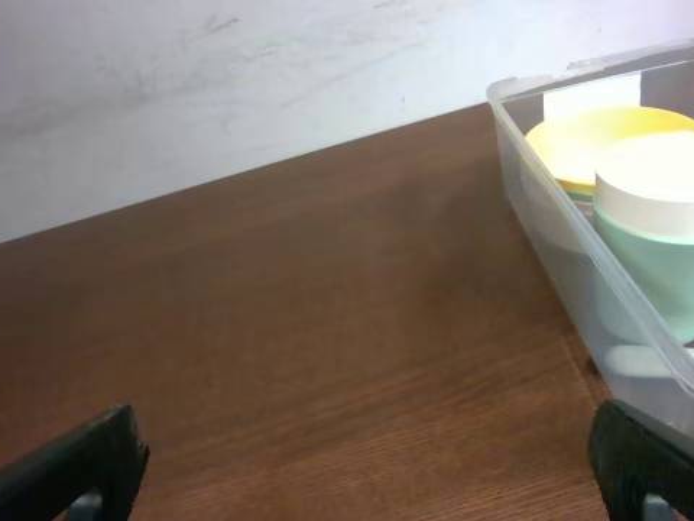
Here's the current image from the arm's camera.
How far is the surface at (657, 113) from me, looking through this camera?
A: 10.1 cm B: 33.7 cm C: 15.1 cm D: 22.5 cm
B
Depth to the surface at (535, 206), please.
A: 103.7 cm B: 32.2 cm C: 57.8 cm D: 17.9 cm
B
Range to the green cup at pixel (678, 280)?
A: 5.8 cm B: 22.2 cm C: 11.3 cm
B
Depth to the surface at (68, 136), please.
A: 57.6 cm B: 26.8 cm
A
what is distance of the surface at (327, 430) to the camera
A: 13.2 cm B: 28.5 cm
B
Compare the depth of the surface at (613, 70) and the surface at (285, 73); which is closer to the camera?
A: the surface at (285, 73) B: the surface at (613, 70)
B
